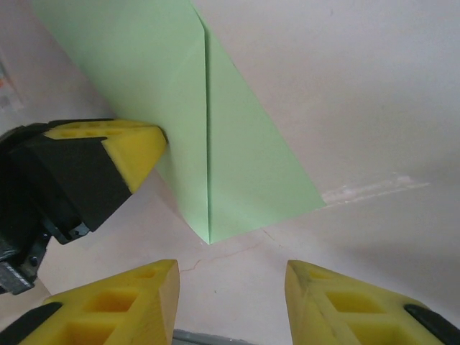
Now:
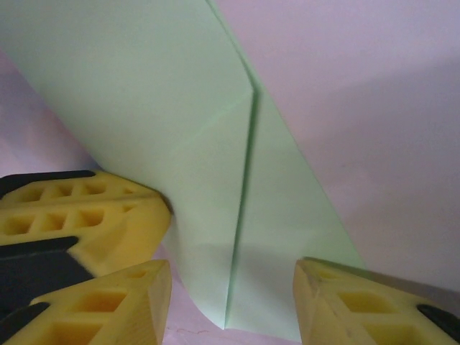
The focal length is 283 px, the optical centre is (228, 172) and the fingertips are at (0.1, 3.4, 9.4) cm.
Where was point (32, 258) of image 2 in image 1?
[79, 144]
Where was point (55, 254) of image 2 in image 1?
[93, 143]
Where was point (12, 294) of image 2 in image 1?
[64, 172]
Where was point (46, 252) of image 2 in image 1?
[88, 141]
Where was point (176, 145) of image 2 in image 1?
[164, 85]
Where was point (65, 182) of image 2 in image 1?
[93, 122]
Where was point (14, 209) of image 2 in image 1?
[63, 130]
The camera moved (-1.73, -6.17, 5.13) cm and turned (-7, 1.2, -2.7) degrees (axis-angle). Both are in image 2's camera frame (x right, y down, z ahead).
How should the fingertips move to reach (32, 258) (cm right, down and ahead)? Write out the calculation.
In image 1: (79, 144)
Lens distortion: small
Corrected for the turn = (79, 144) rotated by (7, -1.2, 2.7) degrees = (70, 101)
Disparity in y = 101 − 258 = -157 px
Pixels from centre = 101 − 172 = -71 px
Depth = (focal length × move down − pixels from centre × move ahead) ÷ disparity = (283 × (-6.17) − (-71) × 5.13) ÷ (-157) = (-1746.11 − (-364.23)) ÷ (-157) = -1381.88 ÷ (-157) = 8.8 cm
Right of the camera = (x − centre x) × depth ÷ focal length = (32 − 228) × 8.8 ÷ 283 = -6.1 cm
Down from the camera = (y − centre y) × depth ÷ focal length = (258 − 172) × 8.8 ÷ 283 = 2.7 cm
Offset = (right, down, depth) − fingertips = (-6.1, 2.7, 8.8) − (0.1, 3.4, 9.4) = (-6.2, -0.7, -0.6) cm
Is that point where the fingertips would close? no
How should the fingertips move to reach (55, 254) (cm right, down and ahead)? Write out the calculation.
In image 1: (93, 143)
Lens distortion: small
Corrected for the turn = (93, 143) rotated by (7, -1.2, 2.7) degrees = (85, 100)
Disparity in y = 100 − 254 = -154 px
Pixels from centre = 100 − 172 = -72 px
Depth = (focal length × move down − pixels from centre × move ahead) ÷ disparity = (283 × (-6.17) − (-72) × 5.13) ÷ (-154) = (-1746.11 − (-369.36)) ÷ (-154) = -1376.75 ÷ (-154) = 8.9 cm
Right of the camera = (x − centre x) × depth ÷ focal length = (55 − 228) × 8.9 ÷ 283 = -5.4 cm
Down from the camera = (y − centre y) × depth ÷ focal length = (254 − 172) × 8.9 ÷ 283 = 2.6 cm
Offset = (right, down, depth) − fingertips = (-5.4, 2.6, 8.9) − (0.1, 3.4, 9.4) = (-5.5, -0.8, -0.5) cm
Is that point where the fingertips would close? no
